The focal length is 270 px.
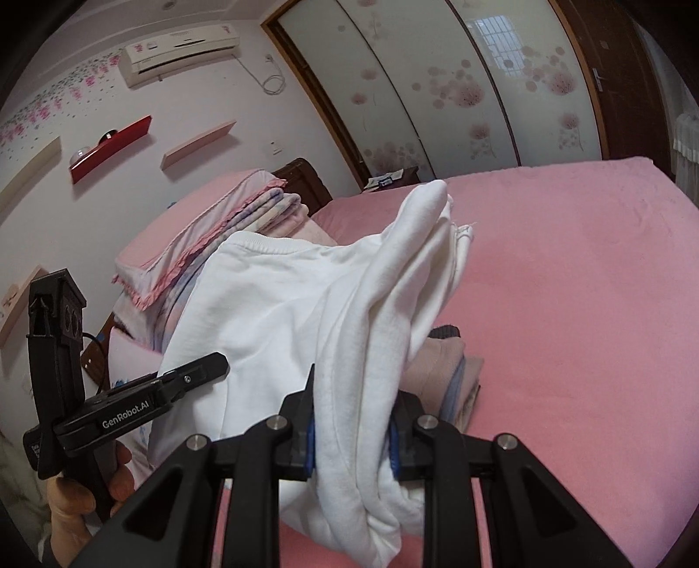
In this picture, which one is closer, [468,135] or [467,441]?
[467,441]

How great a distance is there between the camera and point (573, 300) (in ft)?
1.39

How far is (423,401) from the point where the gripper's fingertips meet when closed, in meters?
0.21

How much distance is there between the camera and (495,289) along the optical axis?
22.56 inches

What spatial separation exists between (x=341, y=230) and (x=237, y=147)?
879 millimetres

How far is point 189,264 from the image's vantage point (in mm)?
613

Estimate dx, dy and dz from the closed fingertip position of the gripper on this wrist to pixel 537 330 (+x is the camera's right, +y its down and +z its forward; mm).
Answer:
(365, 24, 307)

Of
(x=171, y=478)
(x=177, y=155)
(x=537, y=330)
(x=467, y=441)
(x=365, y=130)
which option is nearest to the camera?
(x=171, y=478)

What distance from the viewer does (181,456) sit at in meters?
0.06

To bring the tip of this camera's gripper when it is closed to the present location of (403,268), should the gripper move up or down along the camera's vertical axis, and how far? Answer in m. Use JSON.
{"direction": "up", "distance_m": 0.049}

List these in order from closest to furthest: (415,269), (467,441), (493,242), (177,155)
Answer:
(467,441), (415,269), (493,242), (177,155)

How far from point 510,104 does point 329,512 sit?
2081 millimetres

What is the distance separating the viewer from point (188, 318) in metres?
0.20

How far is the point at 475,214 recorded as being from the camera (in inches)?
34.19

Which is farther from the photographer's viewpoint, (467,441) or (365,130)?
(365,130)

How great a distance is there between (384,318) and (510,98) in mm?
2004

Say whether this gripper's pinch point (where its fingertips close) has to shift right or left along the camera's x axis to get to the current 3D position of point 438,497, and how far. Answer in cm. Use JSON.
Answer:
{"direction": "right", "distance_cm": 2.0}

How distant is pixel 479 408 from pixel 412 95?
2.02 meters

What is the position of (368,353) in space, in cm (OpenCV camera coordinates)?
(0.6, 2.0, 9.7)

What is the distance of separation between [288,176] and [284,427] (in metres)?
1.73

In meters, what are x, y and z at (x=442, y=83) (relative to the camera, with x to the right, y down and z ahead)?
(0.627, -1.498, 1.323)

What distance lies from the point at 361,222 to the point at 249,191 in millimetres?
671

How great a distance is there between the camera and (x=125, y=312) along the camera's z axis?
666mm

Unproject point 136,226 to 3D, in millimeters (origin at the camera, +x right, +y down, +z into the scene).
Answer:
(-1056, -360, 961)

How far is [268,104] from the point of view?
4.887 feet

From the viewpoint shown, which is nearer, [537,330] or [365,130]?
[537,330]

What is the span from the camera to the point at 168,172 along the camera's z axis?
3.462 feet
